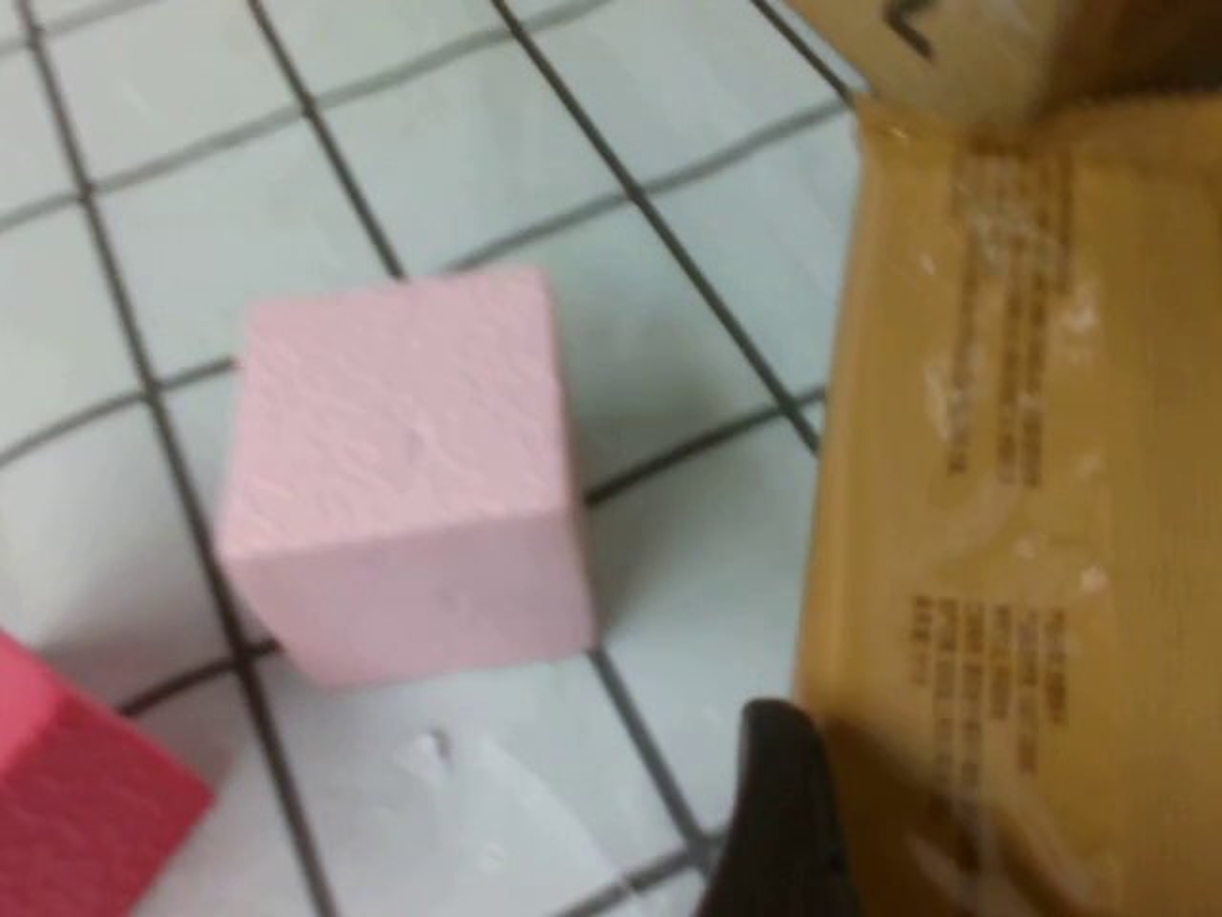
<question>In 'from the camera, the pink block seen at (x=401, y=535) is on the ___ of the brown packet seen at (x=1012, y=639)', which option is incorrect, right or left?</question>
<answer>right</answer>
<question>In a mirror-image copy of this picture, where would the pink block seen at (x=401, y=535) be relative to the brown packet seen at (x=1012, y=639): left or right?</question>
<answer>right</answer>
